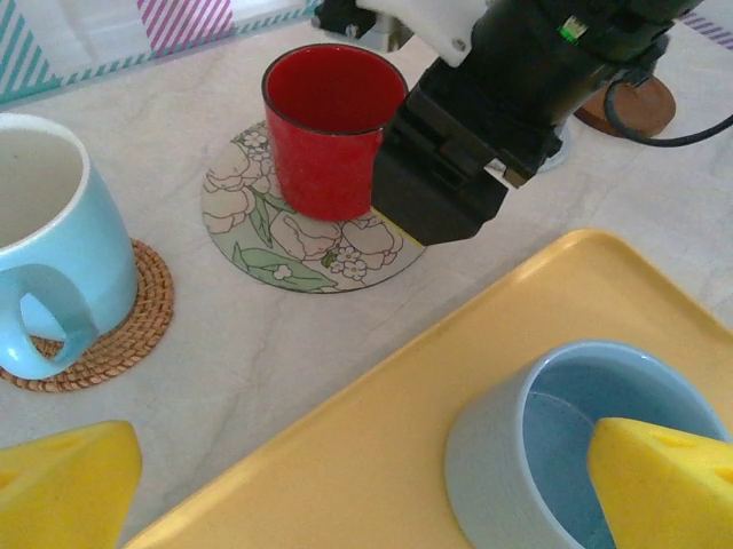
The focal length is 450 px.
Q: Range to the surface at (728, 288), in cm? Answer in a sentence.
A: From the lens, the surface at (728, 288) is about 32.7 cm away.
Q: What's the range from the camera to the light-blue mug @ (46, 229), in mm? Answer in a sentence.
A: The range from the camera to the light-blue mug @ (46, 229) is 174 mm.
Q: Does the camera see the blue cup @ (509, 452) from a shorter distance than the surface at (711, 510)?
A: no
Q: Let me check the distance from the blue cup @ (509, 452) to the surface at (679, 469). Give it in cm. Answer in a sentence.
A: The estimated distance from the surface at (679, 469) to the blue cup @ (509, 452) is 11.1 cm.
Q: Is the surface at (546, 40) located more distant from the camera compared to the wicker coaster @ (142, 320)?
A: no
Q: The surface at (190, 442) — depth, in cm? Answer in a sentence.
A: Measured from the camera, the surface at (190, 442) is 24.0 cm away.
